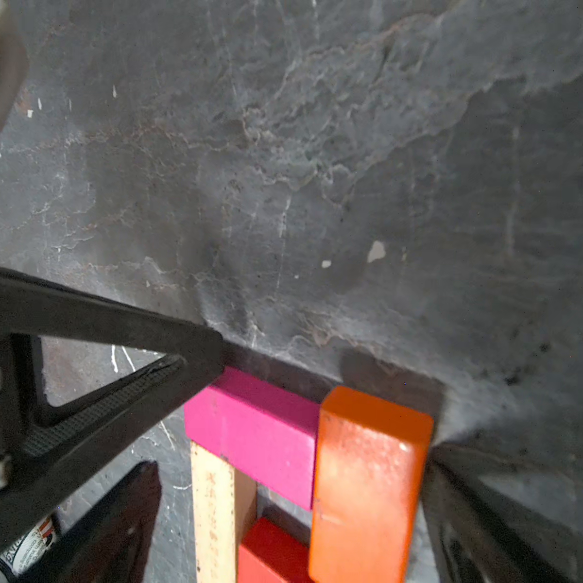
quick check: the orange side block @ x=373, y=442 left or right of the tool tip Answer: right
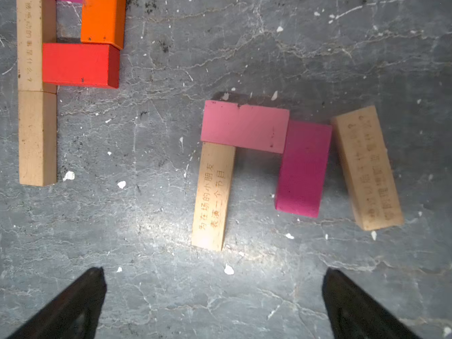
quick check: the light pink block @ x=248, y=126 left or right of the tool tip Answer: right
